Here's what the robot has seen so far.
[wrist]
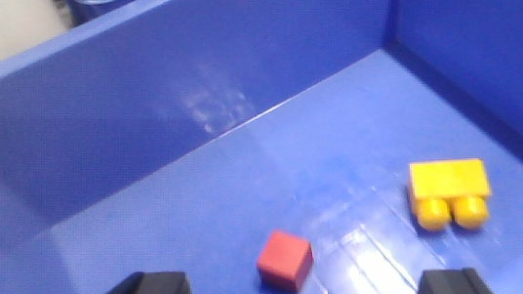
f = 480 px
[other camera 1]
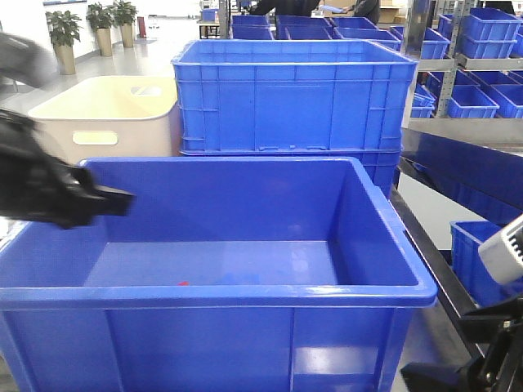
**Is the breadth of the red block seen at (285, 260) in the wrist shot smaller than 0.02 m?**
no

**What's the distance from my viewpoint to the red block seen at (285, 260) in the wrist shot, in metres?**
0.382

